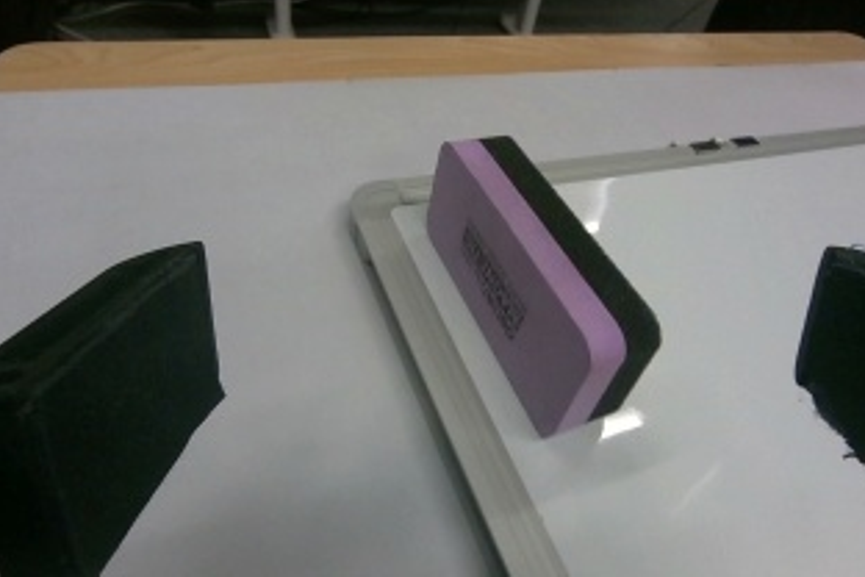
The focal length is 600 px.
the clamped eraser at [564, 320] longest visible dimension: 11cm
